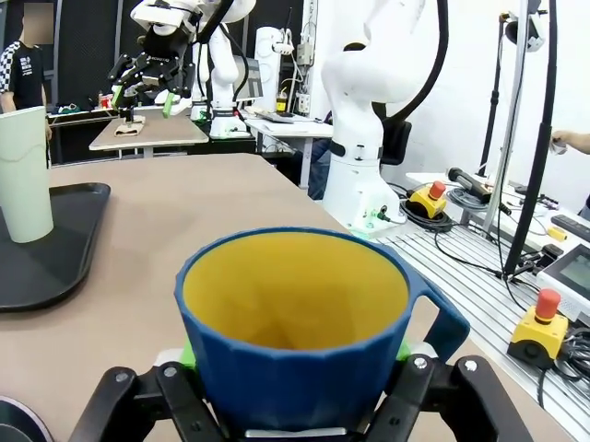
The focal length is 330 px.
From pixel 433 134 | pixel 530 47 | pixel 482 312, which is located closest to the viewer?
pixel 482 312

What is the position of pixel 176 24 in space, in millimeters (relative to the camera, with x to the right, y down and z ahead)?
(-177, -306, 419)

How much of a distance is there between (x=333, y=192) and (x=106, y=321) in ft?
1.907

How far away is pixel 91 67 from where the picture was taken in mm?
3413

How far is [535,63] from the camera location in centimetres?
155.7

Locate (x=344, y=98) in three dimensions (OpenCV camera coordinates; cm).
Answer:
(10.7, -27.1, 67.0)

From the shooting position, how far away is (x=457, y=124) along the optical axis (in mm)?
2351

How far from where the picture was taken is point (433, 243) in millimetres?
734

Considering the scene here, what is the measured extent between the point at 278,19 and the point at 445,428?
5.014m

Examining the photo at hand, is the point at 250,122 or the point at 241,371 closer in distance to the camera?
the point at 241,371

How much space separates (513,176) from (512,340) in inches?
74.57

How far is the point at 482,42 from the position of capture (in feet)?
6.497

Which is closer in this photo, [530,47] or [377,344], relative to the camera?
[377,344]

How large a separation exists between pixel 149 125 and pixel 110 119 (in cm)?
202.2

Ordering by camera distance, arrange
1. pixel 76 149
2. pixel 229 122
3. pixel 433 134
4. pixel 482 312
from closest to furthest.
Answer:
1. pixel 482 312
2. pixel 229 122
3. pixel 433 134
4. pixel 76 149

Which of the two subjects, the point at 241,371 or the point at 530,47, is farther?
the point at 530,47

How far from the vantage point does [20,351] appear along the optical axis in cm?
17.9

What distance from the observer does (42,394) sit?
15.3 centimetres

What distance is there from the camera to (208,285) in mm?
113

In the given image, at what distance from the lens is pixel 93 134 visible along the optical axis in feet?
11.898

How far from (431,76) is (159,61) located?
558 mm

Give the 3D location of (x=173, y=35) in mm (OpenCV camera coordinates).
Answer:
(-197, -314, 461)

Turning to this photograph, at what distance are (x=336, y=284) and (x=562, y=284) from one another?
1.969 ft
